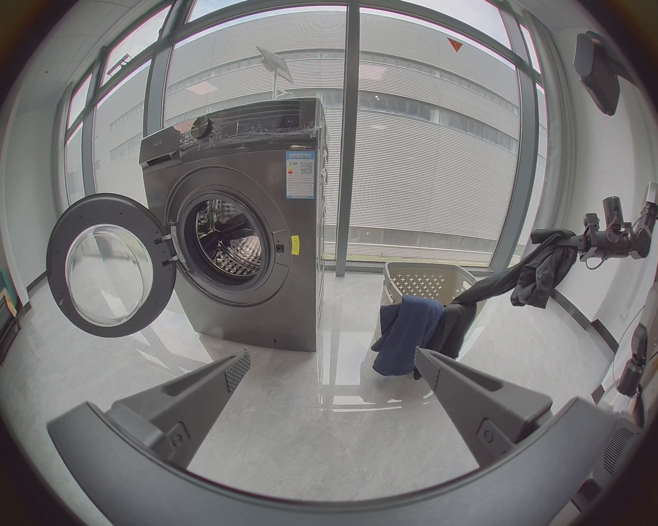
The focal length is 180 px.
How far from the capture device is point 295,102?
0.994ft

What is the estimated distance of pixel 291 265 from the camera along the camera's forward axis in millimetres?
489

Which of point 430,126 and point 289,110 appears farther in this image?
point 430,126

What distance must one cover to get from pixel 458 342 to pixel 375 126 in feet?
3.982

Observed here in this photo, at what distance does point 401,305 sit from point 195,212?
27.08 inches

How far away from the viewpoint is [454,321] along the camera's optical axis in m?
0.467

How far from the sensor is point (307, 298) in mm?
543

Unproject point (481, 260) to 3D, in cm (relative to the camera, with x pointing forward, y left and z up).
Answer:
(133.8, -141.5, 2.1)

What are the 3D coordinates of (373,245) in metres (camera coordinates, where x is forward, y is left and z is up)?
(1.304, -0.336, 0.129)

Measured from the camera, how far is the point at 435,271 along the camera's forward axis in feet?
2.275

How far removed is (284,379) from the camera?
0.576 metres

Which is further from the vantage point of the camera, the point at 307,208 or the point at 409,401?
the point at 409,401

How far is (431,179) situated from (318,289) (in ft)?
3.604

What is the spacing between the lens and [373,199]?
3.765ft

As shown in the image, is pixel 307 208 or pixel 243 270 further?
pixel 243 270

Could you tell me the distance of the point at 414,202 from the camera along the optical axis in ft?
3.759

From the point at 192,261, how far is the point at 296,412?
611 mm

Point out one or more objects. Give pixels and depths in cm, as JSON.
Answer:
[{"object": "drum", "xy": [230, 240], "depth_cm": 64.8}]
